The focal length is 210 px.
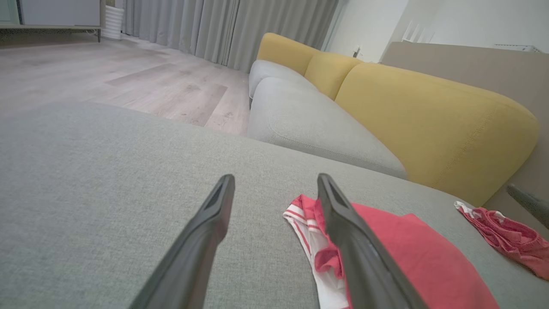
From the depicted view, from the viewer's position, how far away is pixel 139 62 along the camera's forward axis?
2.012m

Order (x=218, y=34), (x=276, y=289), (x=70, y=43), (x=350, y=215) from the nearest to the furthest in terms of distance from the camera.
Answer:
1. (x=350, y=215)
2. (x=276, y=289)
3. (x=70, y=43)
4. (x=218, y=34)

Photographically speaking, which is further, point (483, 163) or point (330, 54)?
point (330, 54)

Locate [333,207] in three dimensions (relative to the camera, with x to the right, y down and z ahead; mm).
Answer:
(23, 17, 82)

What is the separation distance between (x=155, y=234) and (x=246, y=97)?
83.01 inches

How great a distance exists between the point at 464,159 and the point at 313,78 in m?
1.858

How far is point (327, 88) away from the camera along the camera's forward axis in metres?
1.790

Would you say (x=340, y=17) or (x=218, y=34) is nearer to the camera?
(x=340, y=17)

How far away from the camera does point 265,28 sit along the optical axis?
3.182 m

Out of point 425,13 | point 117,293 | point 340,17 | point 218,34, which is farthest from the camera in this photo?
point 218,34

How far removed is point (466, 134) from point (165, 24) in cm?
386.7

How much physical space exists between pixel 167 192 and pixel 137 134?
14.5 centimetres

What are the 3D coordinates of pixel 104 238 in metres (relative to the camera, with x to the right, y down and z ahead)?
(-0.145, 0.064, 0.174)

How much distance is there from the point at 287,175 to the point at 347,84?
1.415 m

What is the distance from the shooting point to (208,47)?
3250 mm

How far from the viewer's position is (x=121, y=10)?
2366 mm

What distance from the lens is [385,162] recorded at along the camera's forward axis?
0.715 meters

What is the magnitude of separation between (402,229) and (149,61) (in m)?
2.673

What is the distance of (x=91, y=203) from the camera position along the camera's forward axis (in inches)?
7.72

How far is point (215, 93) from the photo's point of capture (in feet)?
6.322

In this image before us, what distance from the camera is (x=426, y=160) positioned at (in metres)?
0.750

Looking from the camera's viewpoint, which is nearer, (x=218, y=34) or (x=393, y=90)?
(x=393, y=90)

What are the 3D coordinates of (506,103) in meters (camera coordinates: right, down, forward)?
(0.715, -0.186, 0.604)
